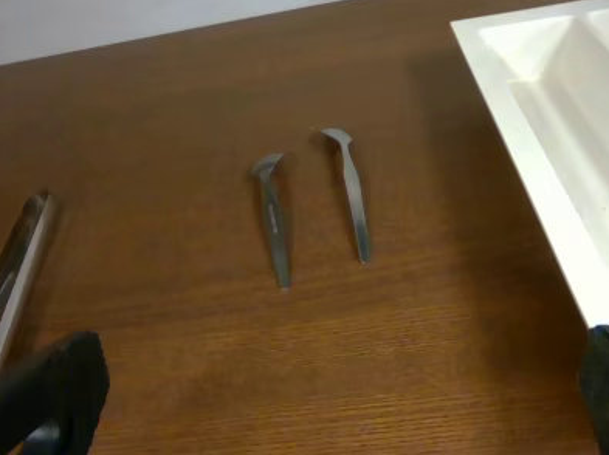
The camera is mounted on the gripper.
Can you tell me the distance from the gripper's fingers to the dull metal spoon at 264,167? A rough figure will do. Answer: 29 cm
